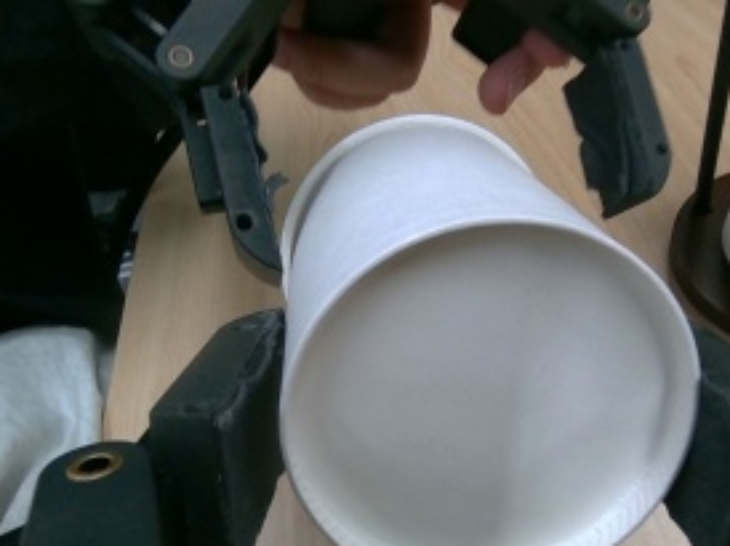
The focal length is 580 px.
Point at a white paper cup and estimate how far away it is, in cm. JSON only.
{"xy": [491, 387], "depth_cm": 7.6}
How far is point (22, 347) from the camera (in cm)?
29.7
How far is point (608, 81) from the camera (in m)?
0.142
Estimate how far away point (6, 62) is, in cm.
23.5
